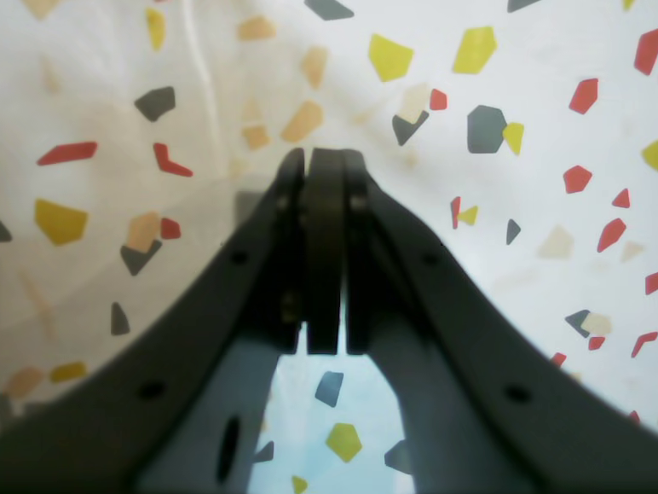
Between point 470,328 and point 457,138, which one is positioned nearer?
point 470,328

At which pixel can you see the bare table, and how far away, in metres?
(552, 45), 0.133 metres

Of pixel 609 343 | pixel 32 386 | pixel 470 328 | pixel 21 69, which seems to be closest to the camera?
pixel 470 328

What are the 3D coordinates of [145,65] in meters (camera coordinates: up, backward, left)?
(0.046, -0.117, 0.047)

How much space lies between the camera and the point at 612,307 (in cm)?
15.9

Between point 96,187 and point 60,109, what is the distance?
0.021 metres

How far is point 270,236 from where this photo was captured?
0.088m

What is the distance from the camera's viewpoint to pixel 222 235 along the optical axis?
0.132 metres

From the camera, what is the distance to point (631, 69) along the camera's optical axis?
0.454ft

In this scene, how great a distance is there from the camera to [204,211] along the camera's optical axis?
0.424ft

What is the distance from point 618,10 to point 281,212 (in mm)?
120

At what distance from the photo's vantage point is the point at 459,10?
0.126m

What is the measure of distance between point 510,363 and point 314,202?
0.045 metres

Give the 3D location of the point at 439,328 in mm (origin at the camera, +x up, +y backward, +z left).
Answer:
(-12, -68, -16)

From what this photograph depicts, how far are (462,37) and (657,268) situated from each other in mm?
104

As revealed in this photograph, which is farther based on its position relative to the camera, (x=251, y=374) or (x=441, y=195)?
(x=441, y=195)

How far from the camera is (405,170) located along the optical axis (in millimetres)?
135

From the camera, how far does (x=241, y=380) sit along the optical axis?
0.075 metres
